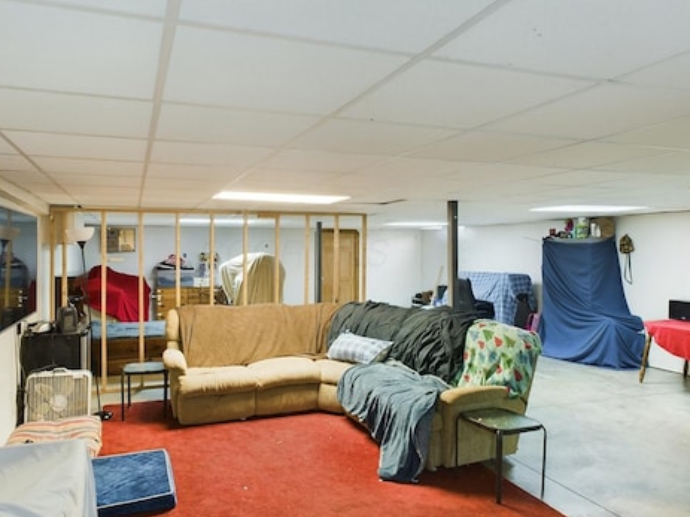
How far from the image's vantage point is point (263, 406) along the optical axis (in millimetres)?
4386

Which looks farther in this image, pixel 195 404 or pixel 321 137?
pixel 195 404

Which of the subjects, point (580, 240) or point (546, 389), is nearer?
point (546, 389)

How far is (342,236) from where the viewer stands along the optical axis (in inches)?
282

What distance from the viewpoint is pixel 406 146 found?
2.41 meters

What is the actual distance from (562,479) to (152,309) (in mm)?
6687

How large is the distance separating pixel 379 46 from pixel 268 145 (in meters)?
1.17

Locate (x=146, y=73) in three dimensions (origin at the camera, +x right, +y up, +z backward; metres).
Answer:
(-0.56, 0.52, -1.33)

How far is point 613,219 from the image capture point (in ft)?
23.9

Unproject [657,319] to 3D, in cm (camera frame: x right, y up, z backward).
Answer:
(397, -78, -678)

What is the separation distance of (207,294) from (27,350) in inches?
172

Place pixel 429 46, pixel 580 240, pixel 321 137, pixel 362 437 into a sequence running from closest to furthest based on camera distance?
pixel 429 46 < pixel 321 137 < pixel 362 437 < pixel 580 240

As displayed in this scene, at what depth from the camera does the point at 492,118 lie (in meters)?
1.92

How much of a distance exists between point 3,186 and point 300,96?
2.82m

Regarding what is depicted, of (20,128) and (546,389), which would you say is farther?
(546,389)

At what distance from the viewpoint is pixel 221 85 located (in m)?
1.45

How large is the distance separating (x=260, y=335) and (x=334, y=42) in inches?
170

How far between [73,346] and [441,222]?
6329 millimetres

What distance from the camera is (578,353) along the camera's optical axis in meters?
7.11

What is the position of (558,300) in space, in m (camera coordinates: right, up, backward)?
(3.07, -0.60, -7.57)

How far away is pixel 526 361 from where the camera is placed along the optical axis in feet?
12.2

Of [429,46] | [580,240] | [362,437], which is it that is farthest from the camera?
[580,240]

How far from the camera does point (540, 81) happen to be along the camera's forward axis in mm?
1514
